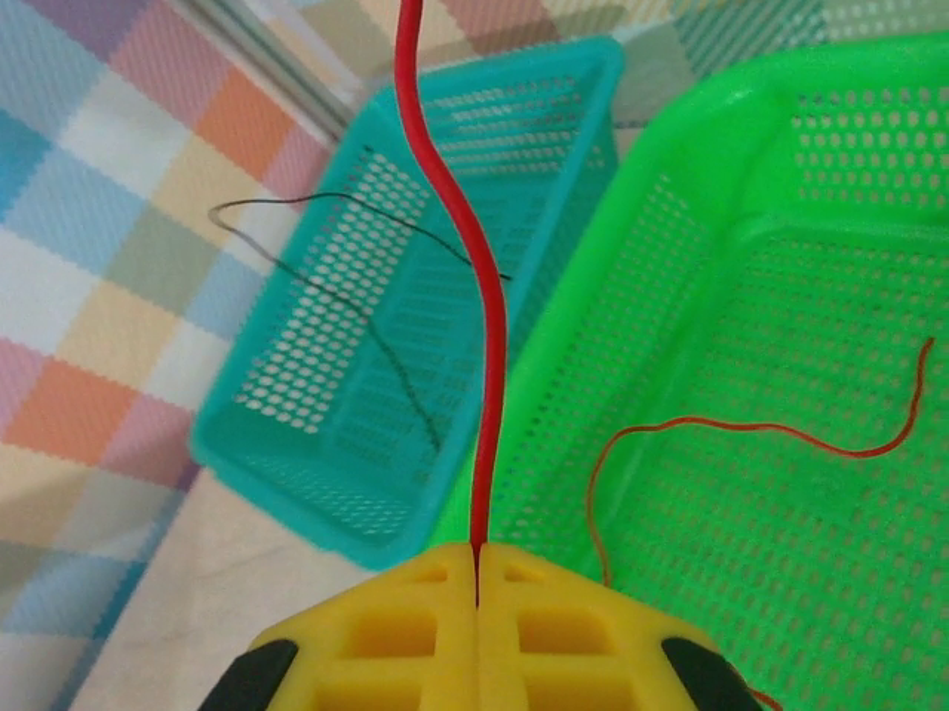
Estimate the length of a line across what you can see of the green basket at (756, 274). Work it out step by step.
Actual size ≈ 28.9 cm
Edge pixels: (719, 76), (719, 640)
Size in the image = 640 − 76 = 564 px
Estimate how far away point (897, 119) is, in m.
0.275
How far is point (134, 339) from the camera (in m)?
0.596
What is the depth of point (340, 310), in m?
0.512
